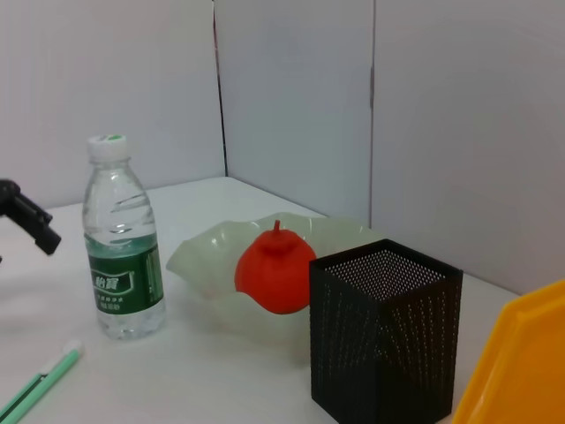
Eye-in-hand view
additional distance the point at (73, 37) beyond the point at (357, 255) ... 44 centimetres
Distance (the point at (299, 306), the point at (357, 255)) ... 14 centimetres
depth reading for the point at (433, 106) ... 57 centimetres
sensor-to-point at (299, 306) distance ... 51 centimetres
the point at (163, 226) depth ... 76 centimetres
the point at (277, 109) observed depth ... 82 centimetres
